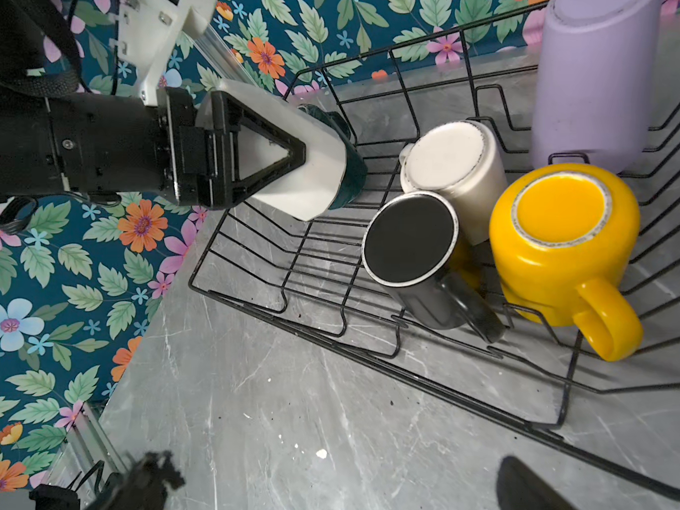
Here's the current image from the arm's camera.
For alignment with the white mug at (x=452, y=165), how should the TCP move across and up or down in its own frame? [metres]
0.109 metres to the right / 0.041 metres up
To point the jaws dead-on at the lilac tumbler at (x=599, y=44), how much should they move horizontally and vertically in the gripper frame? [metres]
0.177 metres to the right / 0.118 metres up
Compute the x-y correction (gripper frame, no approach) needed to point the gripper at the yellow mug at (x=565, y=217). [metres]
0.147 metres to the right / 0.028 metres up
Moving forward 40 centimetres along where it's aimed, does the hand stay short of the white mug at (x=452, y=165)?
No
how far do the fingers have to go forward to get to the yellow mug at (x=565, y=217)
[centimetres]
13.6 centimetres
